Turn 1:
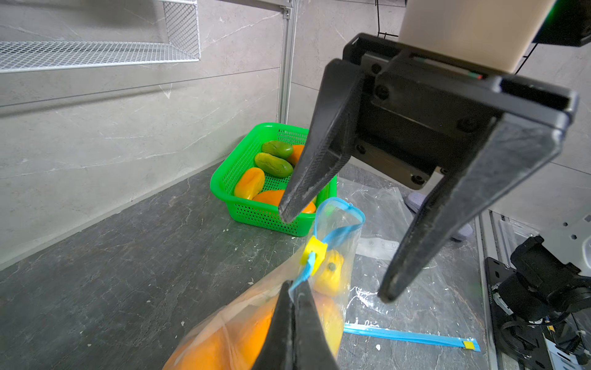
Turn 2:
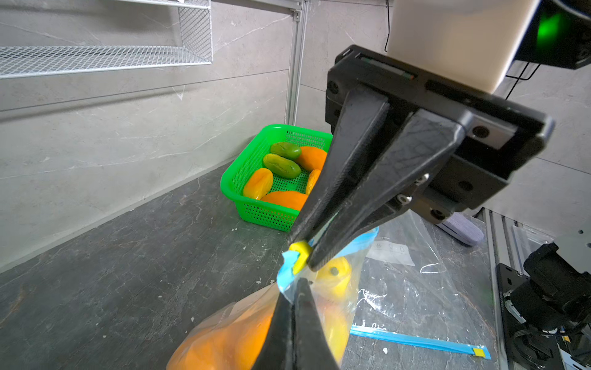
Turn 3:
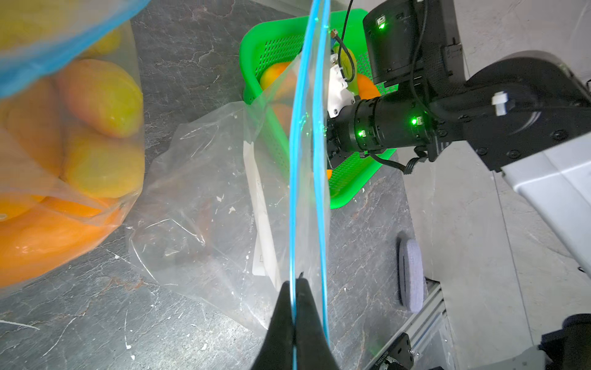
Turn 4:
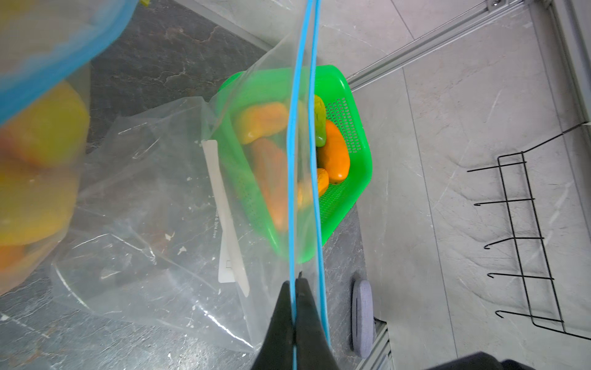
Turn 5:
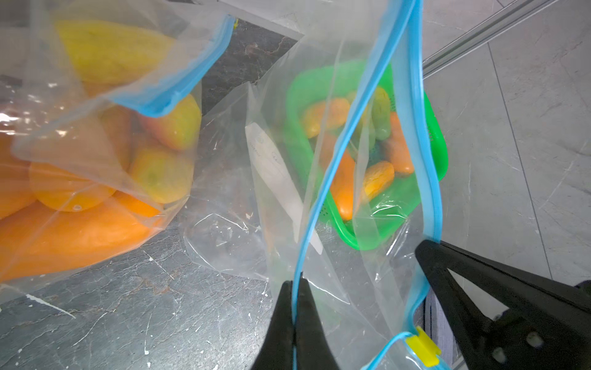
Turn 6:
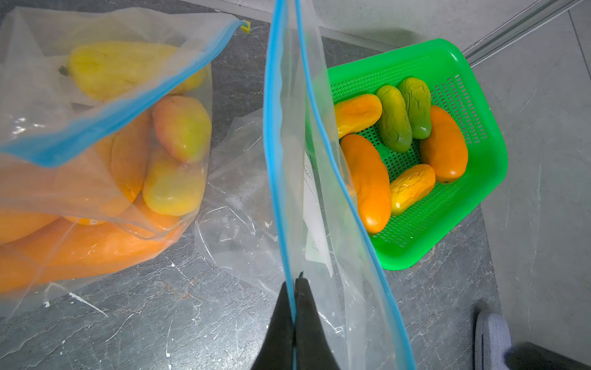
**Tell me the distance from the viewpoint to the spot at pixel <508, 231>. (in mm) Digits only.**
504

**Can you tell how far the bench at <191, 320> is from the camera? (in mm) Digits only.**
260

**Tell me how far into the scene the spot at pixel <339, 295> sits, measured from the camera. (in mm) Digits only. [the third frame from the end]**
499

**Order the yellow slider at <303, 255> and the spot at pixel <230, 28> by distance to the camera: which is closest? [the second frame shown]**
yellow slider at <303, 255>

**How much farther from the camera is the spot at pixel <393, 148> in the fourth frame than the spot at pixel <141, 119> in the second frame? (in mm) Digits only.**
181

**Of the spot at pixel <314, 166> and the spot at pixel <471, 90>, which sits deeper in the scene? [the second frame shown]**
spot at pixel <314, 166>

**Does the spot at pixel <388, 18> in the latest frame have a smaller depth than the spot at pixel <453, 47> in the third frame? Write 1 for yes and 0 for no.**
0

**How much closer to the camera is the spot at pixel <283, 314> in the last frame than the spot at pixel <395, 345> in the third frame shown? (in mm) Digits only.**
394

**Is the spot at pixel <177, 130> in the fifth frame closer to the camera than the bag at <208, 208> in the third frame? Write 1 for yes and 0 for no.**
1

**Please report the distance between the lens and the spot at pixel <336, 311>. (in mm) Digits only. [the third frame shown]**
397

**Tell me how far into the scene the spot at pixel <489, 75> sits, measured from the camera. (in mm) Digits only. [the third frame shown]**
146

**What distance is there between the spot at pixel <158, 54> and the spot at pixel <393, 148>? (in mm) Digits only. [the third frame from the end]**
610

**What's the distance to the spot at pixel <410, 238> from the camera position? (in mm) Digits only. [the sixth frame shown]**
291

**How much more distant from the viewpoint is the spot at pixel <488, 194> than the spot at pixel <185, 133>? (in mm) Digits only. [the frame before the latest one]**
330

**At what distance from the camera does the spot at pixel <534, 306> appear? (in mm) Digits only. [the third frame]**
478

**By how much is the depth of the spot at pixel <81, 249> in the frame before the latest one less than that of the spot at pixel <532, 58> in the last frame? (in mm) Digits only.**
292

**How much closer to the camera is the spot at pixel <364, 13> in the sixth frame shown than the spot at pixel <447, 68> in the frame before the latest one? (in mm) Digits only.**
194

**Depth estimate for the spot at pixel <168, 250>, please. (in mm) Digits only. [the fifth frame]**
262

